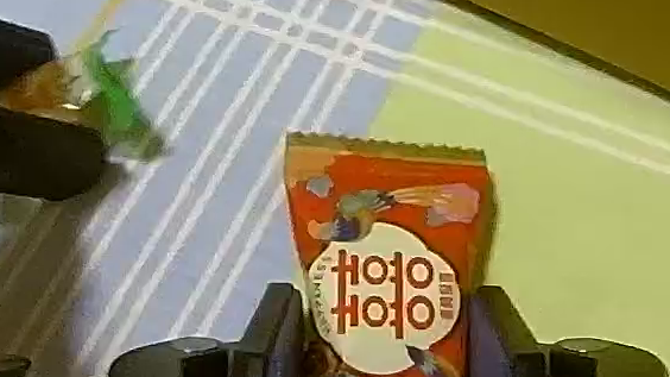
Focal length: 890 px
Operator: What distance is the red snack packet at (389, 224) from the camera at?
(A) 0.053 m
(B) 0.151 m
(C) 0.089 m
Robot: (B) 0.151 m
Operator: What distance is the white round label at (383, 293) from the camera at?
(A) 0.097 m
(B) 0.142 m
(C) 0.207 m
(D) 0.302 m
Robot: (B) 0.142 m
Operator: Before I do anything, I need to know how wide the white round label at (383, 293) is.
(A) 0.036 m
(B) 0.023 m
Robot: (B) 0.023 m
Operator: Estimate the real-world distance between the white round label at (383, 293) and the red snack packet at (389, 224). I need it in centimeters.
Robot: 1.3 cm
